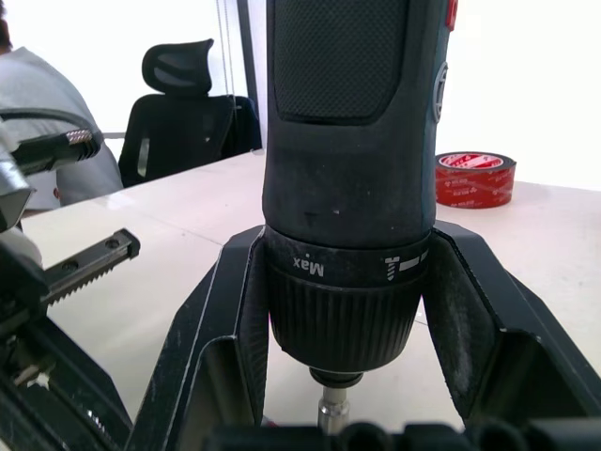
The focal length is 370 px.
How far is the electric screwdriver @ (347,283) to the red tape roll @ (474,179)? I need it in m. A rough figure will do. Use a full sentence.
Between the electric screwdriver @ (347,283) and the red tape roll @ (474,179), the distance is 0.44 m.
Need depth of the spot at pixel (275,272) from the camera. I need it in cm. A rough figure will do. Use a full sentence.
Measured from the camera, the spot at pixel (275,272) is 8 cm away.
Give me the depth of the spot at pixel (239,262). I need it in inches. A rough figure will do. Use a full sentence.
The spot at pixel (239,262) has a depth from the camera of 3 in.
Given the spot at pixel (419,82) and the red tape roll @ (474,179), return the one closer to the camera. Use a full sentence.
For the spot at pixel (419,82) versus the red tape roll @ (474,179), closer to the camera is the spot at pixel (419,82).
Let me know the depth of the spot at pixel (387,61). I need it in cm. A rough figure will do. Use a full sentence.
Looking through the camera, the spot at pixel (387,61) is about 6 cm away.
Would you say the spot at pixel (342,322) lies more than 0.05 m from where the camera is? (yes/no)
yes
